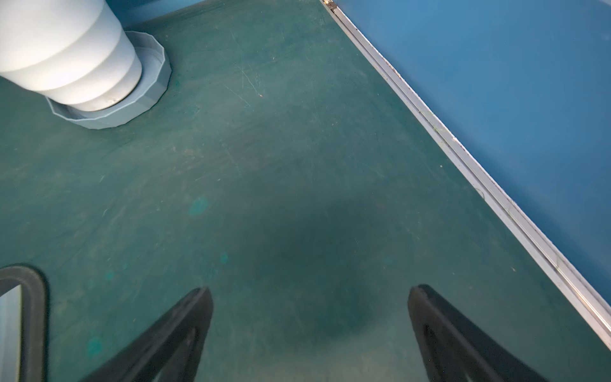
**How far do I need to slide sideways to line up with the white plant pot @ (x=66, y=50)?
A: left by 20.8cm B: right by 20.8cm**
A

**in gripper frame, up/down to the white plant pot @ (x=66, y=50)?
A: up by 10.4cm B: down by 10.4cm**
A

**How far does the TCP still need to travel forward to reach the level of the white plant pot @ (x=66, y=50)?
A: 14.7cm B: 24.4cm C: 40.5cm**
A

